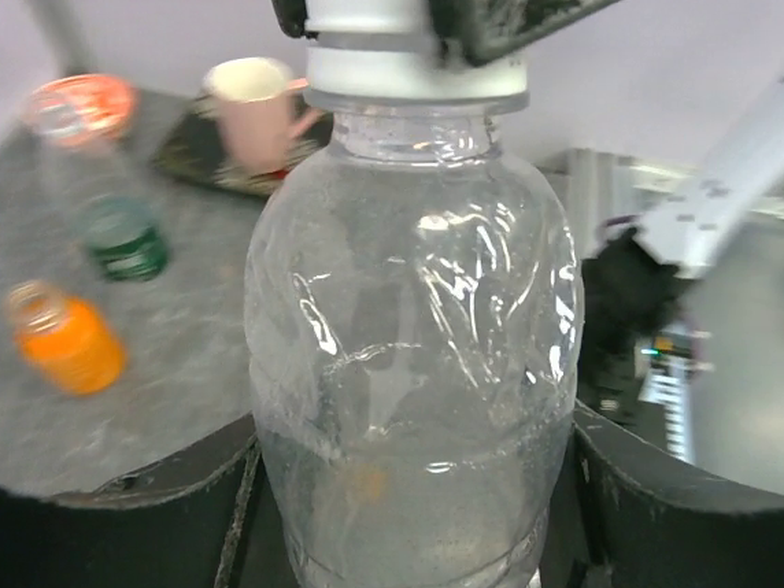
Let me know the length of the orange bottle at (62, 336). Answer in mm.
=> 115 millimeters.
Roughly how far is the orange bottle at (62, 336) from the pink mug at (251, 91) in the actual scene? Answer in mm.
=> 323 millimeters.
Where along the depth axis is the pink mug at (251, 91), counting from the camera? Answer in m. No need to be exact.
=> 0.59 meters.
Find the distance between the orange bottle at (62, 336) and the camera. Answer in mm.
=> 428 millimeters.
